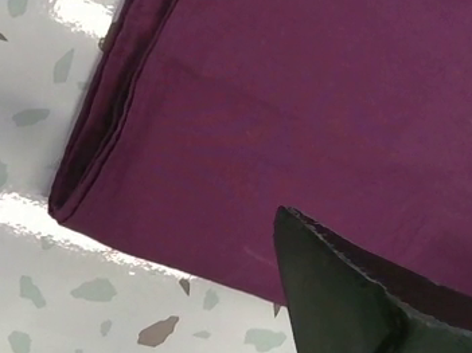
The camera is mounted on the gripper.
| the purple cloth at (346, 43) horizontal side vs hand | right |
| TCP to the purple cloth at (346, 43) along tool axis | 11.9 cm |
